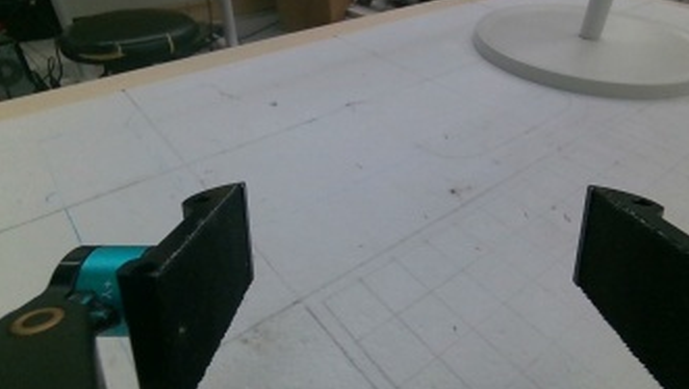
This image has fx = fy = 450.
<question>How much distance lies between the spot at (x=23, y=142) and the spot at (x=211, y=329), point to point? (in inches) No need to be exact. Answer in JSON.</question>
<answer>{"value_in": 11}</answer>
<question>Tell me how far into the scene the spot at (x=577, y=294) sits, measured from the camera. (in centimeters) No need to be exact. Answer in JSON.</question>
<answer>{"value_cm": 19}</answer>
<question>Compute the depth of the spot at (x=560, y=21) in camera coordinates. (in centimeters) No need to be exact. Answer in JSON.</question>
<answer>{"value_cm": 44}</answer>
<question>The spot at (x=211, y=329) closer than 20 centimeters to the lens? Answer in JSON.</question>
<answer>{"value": true}</answer>
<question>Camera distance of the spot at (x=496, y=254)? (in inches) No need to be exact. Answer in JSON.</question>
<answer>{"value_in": 8}</answer>
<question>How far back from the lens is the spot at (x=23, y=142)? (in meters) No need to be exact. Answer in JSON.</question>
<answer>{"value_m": 0.29}</answer>
